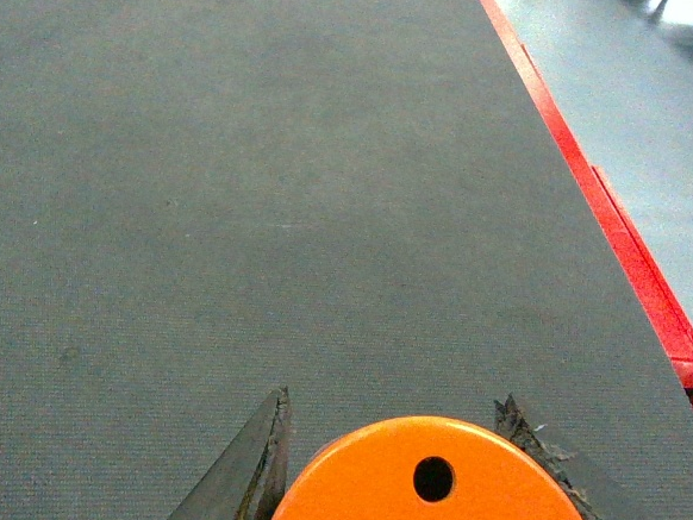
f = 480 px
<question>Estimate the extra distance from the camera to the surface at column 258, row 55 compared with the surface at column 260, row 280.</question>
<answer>8.5 inches</answer>
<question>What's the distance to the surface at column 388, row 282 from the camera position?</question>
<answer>13.2 inches</answer>
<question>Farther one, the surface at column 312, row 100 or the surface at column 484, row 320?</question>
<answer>the surface at column 312, row 100</answer>
